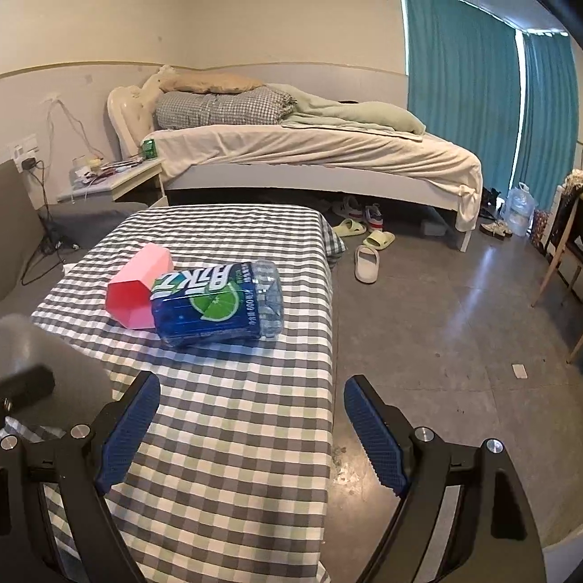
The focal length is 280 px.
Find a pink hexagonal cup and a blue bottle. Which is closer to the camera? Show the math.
Pink hexagonal cup: at (130, 288), depth ≈ 25.3 cm
Blue bottle: at (237, 300), depth ≈ 22.2 cm
Comparison: 22.2 < 25.3
Closer to the camera: blue bottle
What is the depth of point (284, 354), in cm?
24.9
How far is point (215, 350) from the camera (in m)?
0.26
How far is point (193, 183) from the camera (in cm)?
145.9
